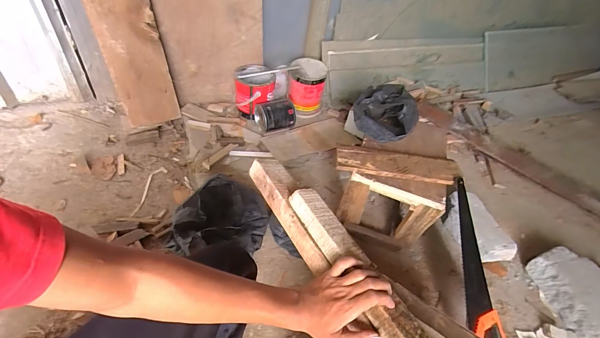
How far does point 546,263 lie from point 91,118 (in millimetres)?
1545

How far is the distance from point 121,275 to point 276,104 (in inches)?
34.28

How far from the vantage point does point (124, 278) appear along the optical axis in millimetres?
309

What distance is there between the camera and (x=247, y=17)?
3.508ft

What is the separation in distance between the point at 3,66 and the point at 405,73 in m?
1.567

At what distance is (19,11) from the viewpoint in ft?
2.935

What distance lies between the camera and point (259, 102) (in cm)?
109.7

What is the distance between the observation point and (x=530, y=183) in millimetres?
1106

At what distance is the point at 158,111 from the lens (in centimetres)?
108.4

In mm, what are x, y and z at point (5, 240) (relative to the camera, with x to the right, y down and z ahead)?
(-223, 54, 219)

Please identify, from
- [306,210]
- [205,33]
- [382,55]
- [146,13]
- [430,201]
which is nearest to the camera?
[306,210]

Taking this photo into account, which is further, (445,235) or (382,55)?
(382,55)

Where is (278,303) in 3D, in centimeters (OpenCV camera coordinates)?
(-3.2, 19.3, 43.4)

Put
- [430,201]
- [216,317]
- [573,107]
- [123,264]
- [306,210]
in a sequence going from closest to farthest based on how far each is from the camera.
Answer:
[123,264] → [216,317] → [306,210] → [430,201] → [573,107]

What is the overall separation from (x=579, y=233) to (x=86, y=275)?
4.324 feet

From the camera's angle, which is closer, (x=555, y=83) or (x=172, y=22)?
(x=172, y=22)

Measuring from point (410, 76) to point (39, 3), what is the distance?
1.434 meters

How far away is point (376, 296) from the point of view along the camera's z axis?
16.76 inches

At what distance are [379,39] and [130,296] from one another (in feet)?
4.478

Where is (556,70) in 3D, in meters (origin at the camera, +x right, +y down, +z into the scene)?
(1.402, -0.538, 1.681)

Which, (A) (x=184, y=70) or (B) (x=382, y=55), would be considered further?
(B) (x=382, y=55)

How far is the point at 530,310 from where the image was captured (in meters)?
0.793

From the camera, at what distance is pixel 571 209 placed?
3.470 feet
